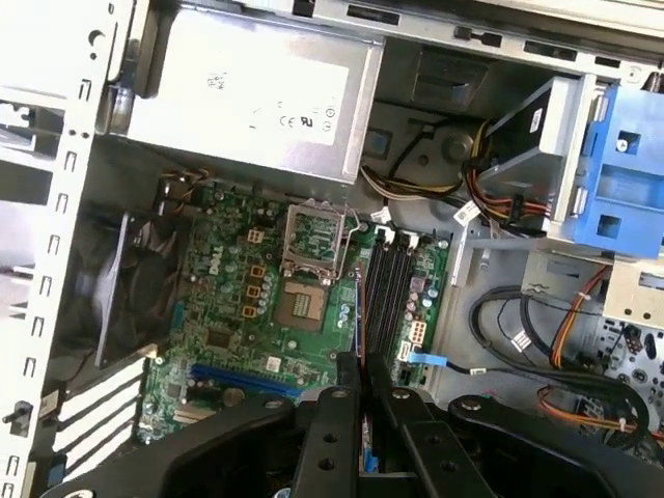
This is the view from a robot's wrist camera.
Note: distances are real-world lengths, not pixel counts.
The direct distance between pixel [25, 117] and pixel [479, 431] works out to 311 mm.
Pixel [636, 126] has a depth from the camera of 205 mm.
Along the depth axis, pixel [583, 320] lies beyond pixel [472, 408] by 265 mm.
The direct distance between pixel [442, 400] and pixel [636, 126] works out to 273 mm.
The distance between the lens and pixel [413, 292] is 358 mm.
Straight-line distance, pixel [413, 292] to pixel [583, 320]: 164 mm.
